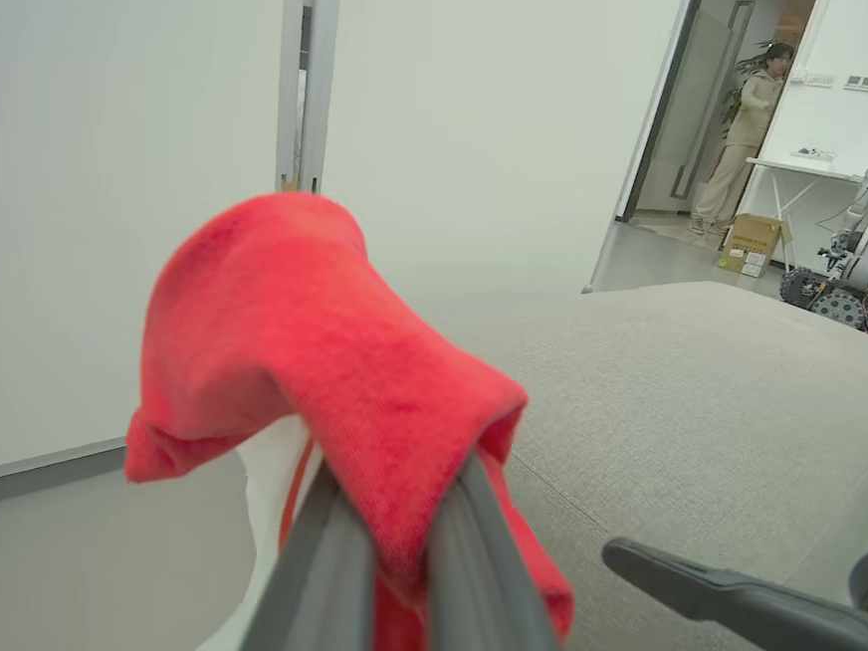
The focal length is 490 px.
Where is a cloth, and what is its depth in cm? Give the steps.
Location: (718, 195)
Edge pixels: (708, 222), (740, 145)
Apparent size = sqrt((740 - 708)^2 + (222 - 145)^2) = 83 px
Actual size: about 60.5 cm
Depth = focal length * actual size / apparent size = 490 * 60.5 / 83 = 357.2 cm
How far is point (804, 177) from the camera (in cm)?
290.3
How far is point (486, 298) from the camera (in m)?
1.201
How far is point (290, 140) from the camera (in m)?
0.757
